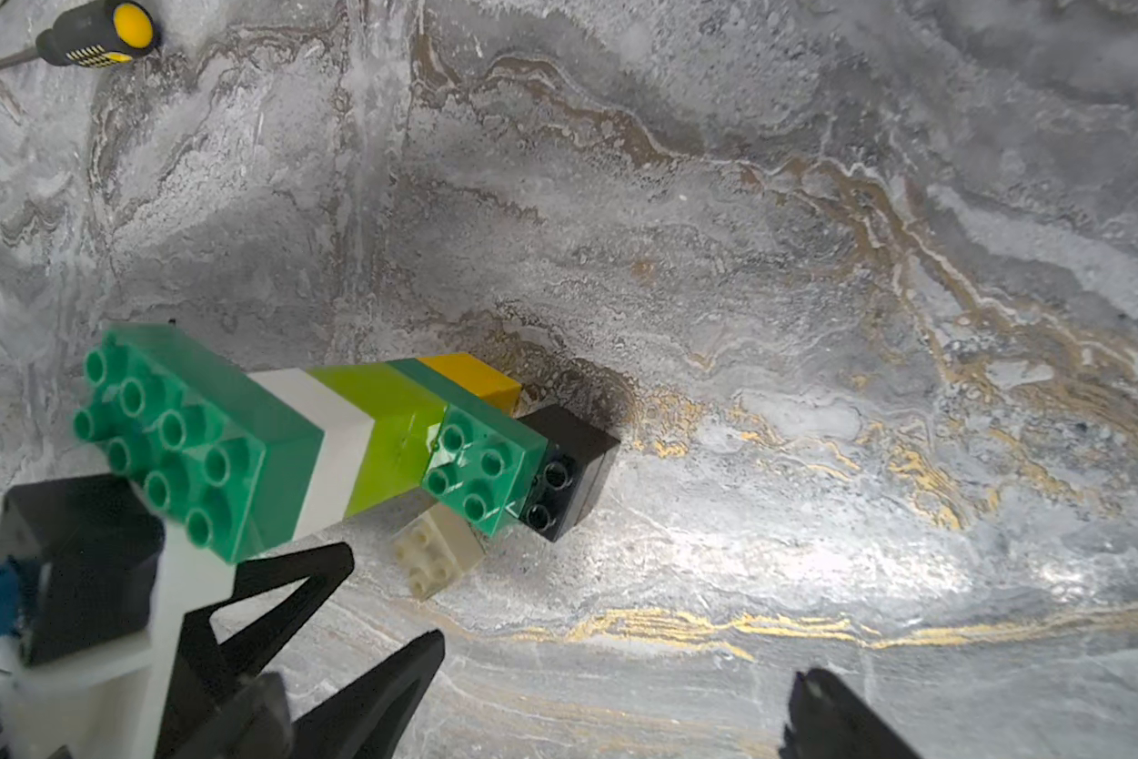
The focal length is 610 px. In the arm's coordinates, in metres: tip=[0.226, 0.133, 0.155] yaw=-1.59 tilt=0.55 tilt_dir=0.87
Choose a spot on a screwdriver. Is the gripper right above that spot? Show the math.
Screwdriver: at (105, 33)
Going straight down, the gripper lands at: (721, 458)
Error right in the picture ≈ -0.306 m
Error up in the picture ≈ 0.172 m
Picture right, in the arm's axes = (cos(yaw), sin(yaw)) = (cos(-1.59), sin(-1.59)) = (-0.019, -1.000)
Picture up, in the arm's axes = (-sin(yaw), cos(yaw)) = (1.000, -0.019)
Move = error right × picture right + error up × picture up = -0.306 × (-0.019, -1.000) + 0.172 × (1.000, -0.019) = (0.178, 0.303) m
Goal = tip + move = (0.226, 0.133) + (0.178, 0.303) = (0.404, 0.436) m
Length of the move = √(0.178² + 0.303²) = 0.351 m
Lined up (within 0.02 m)? 0.351 ≥ 0.02, so no
